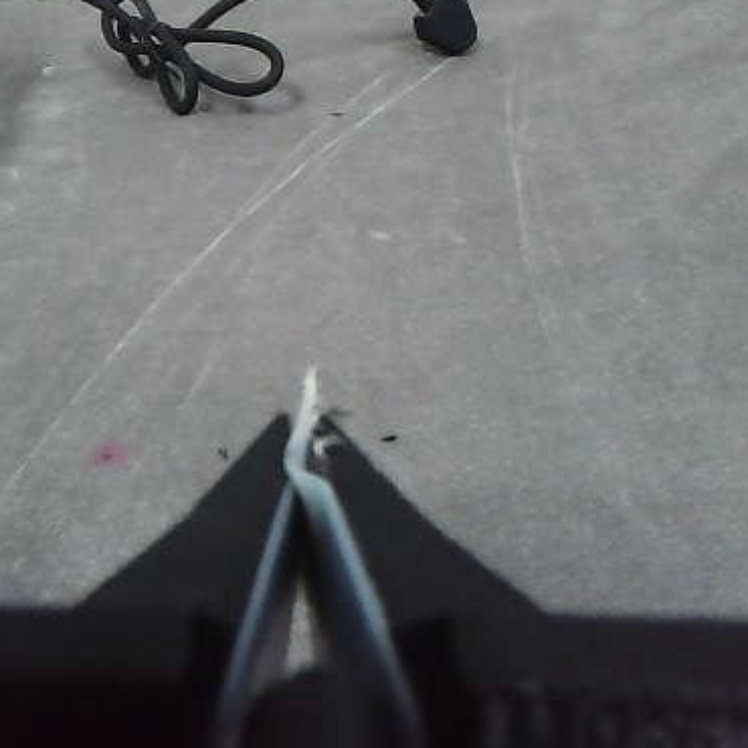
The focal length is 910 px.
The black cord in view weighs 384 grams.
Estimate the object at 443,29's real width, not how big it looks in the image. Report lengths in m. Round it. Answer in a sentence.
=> It measures about 0.04 metres.
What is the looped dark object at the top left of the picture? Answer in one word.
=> Cable
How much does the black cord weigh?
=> 384 grams
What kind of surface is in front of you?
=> It is a flat grey surface with pale scratches and a few small marks.
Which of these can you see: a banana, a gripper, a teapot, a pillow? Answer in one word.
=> Gripper
